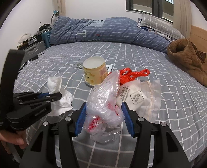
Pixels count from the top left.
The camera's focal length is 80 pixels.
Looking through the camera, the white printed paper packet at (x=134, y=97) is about 0.16 meters away.
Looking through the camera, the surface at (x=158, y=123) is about 0.15 meters away.
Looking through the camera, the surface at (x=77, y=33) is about 0.73 meters away.
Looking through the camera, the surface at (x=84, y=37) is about 0.75 meters away.
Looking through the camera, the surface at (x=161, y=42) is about 0.58 meters away.
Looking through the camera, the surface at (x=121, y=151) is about 0.11 meters away.
